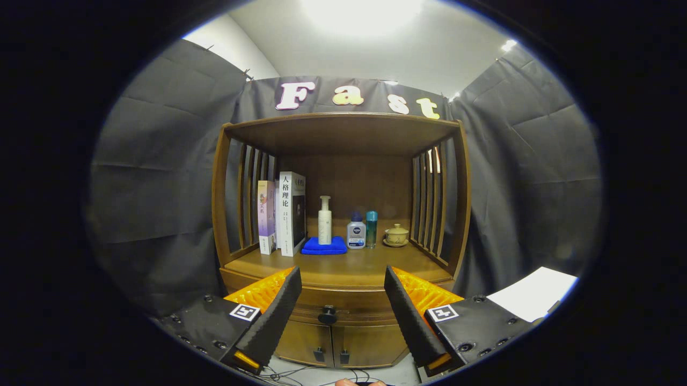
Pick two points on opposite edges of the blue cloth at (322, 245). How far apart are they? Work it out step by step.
True size ≈ 12.1 cm
Endpoints: (304, 245), (345, 245)
Size in the image = 345 - 304 = 41 px
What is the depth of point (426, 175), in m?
0.501
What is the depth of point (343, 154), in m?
0.634
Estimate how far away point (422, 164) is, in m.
0.542
